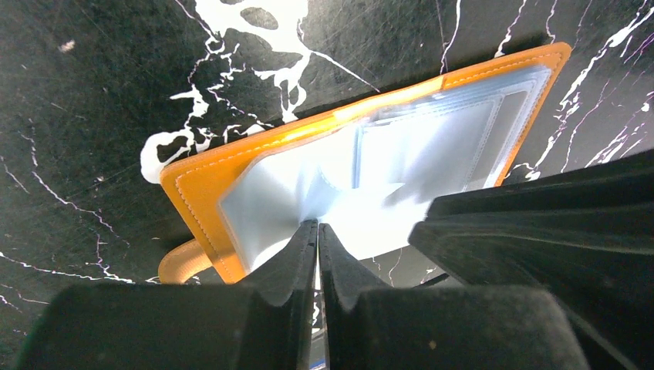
To bring the tool in line with the wallet at <350, 169>, nudge it right.
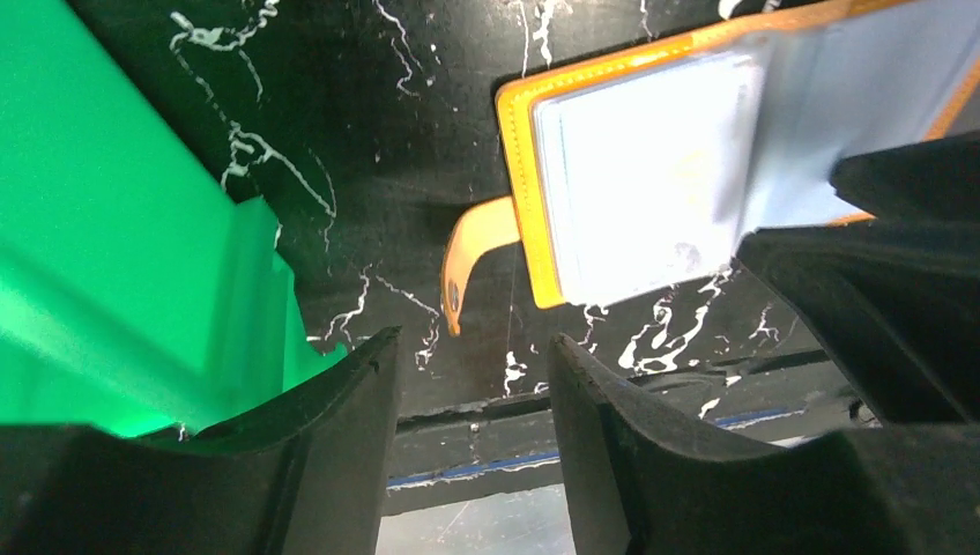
To bring the tool in line with the card holder at <859, 66>, nudge it right.
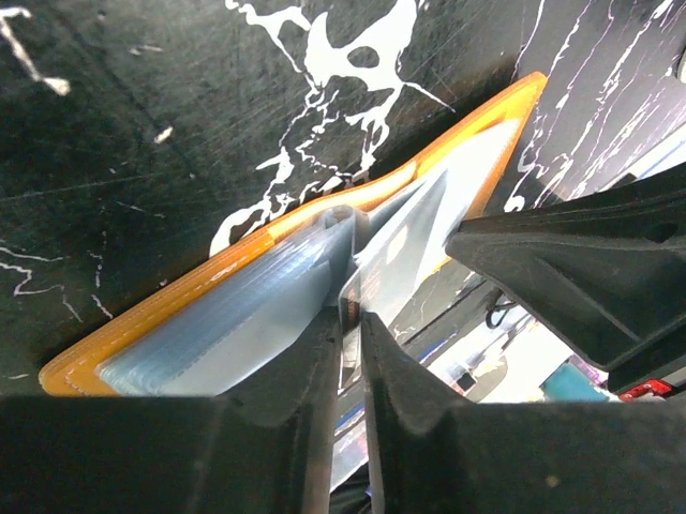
To bring the tool in line with the orange cover at <68, 377>, nudge it left.
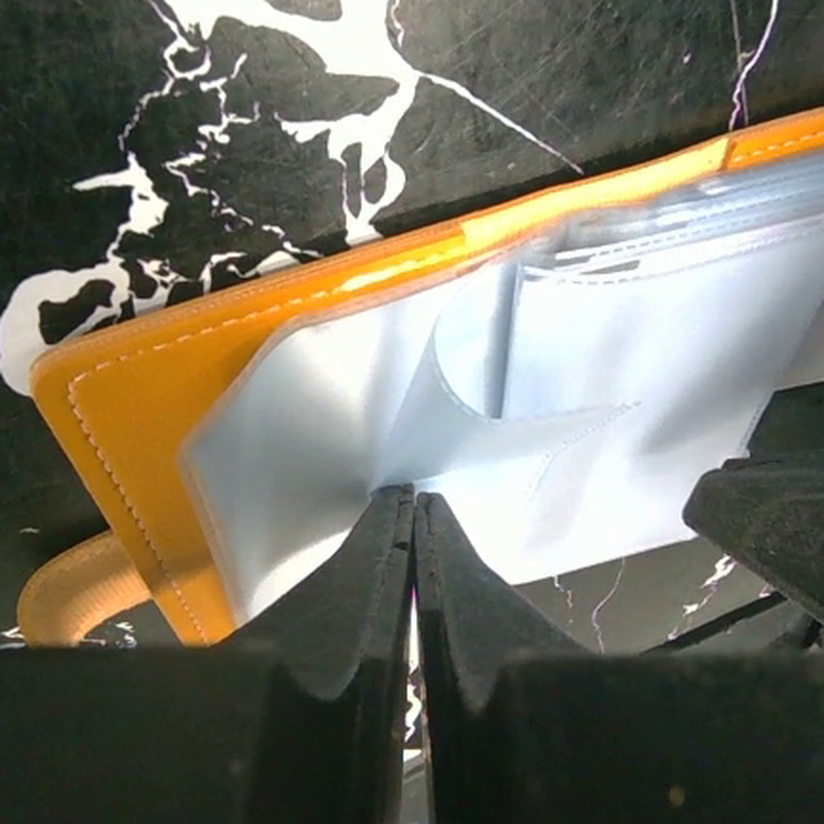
To bring the tool in line with the wallet at <529, 358>, nudge it right.
